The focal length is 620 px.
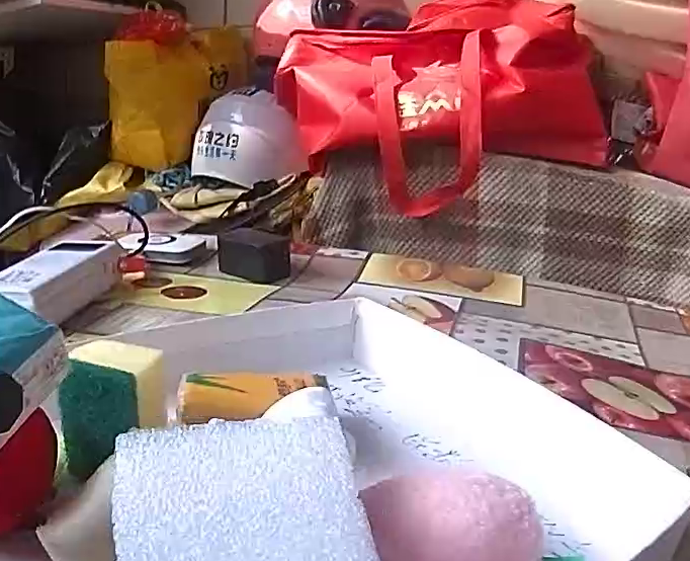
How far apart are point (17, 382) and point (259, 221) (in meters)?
0.733

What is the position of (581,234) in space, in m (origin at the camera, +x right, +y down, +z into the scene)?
(0.280, -0.066, 0.709)

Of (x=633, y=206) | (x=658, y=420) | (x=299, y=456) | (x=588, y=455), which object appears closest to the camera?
(x=299, y=456)

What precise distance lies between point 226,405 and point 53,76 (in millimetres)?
1142

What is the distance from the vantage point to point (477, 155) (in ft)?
2.233

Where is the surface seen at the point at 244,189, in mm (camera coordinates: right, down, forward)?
(-146, -138, 922)

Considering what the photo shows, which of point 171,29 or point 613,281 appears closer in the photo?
point 613,281

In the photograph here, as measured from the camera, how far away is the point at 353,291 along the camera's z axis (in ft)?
1.867

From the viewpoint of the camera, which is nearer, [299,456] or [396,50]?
[299,456]

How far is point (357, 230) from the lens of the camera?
0.810 metres

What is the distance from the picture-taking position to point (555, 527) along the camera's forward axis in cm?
24.9

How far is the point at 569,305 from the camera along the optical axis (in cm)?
55.7

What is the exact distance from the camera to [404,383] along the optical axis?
36.6cm

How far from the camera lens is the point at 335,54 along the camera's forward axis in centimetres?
78.6

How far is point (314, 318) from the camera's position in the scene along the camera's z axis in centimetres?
38.9

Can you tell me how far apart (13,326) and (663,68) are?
2.817ft

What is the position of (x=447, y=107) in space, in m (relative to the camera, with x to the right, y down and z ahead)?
(0.121, -0.204, 0.706)

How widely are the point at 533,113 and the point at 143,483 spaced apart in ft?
2.241

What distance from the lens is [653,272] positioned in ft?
2.258

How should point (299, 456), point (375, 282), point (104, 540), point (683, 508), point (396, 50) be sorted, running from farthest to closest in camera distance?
point (396, 50), point (375, 282), point (683, 508), point (104, 540), point (299, 456)

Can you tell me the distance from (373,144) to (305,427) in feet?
2.148

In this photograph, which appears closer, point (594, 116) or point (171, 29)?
point (594, 116)

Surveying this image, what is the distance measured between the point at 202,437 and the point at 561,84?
2.281 feet
